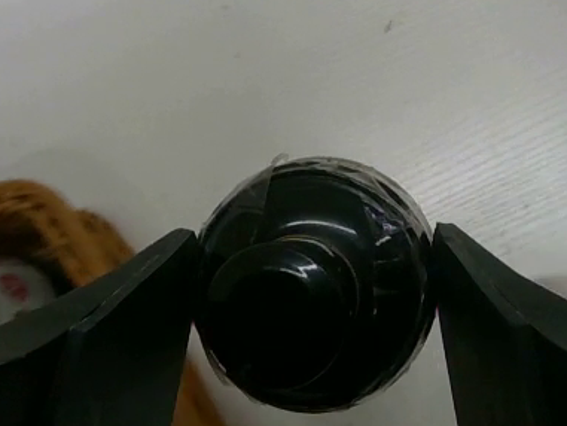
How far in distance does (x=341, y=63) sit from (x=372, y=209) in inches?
8.12

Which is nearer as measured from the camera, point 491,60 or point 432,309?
point 432,309

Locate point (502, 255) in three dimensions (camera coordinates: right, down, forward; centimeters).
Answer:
(10.8, 2.1, 28.4)

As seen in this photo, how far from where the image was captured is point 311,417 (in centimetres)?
29.5

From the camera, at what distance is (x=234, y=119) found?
12.83 inches

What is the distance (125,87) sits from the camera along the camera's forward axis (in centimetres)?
34.5

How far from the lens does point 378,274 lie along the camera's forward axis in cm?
12.2

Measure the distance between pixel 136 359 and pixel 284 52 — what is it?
24.9 cm

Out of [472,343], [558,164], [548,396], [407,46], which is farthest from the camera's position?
[407,46]

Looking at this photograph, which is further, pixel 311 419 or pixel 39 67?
pixel 39 67

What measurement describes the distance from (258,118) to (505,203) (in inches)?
5.46

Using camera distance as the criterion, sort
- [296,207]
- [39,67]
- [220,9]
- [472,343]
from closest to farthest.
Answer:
[472,343] → [296,207] → [220,9] → [39,67]

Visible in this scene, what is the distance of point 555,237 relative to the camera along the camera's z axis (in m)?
0.279

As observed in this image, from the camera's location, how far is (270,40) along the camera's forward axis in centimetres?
32.8

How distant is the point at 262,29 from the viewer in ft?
1.083

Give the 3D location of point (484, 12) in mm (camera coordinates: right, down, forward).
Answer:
(109, -109, 302)

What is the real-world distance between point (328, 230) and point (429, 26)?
224 mm

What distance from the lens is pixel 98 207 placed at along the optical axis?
0.338 meters

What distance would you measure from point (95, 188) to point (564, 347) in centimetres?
30.6

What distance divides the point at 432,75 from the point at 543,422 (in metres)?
0.259

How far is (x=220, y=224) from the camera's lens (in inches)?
5.26

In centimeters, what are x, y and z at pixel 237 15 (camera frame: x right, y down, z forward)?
(-2.7, -11.5, 33.5)

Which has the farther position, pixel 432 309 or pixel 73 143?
pixel 73 143
